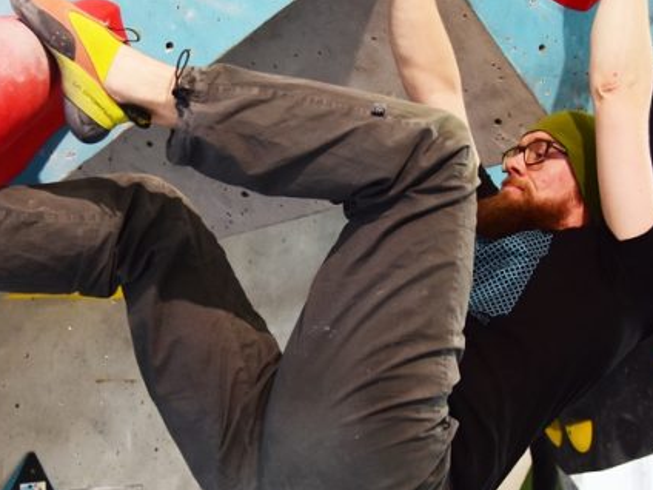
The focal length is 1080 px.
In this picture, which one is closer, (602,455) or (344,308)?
(344,308)

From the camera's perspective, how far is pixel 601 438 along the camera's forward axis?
9.50 feet

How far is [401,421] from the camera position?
4.29 ft

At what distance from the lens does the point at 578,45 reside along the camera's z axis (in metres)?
2.09

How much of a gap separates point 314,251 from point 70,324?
860 millimetres

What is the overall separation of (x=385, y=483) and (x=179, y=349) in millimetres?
319

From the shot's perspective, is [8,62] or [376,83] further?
[376,83]

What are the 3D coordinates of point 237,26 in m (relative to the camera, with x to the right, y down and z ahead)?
(-0.14, -0.34, 1.68)

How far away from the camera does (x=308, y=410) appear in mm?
1310

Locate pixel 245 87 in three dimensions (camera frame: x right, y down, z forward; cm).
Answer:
(-10, -19, 131)

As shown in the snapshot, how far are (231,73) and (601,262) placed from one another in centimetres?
65

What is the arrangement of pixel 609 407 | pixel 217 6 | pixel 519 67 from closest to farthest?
pixel 217 6 < pixel 519 67 < pixel 609 407

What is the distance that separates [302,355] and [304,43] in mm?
1077

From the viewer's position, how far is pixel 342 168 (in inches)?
51.4

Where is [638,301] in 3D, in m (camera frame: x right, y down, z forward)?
(0.45, 0.08, 1.63)

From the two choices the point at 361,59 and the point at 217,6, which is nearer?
the point at 217,6

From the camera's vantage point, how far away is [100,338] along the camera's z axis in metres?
2.67

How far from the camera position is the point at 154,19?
1.61 meters

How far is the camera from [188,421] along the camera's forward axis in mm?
1442

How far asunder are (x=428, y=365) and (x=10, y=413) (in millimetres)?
1462

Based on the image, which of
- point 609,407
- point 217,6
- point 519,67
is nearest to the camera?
point 217,6

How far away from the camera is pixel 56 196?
134 cm

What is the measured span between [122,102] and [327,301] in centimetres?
36
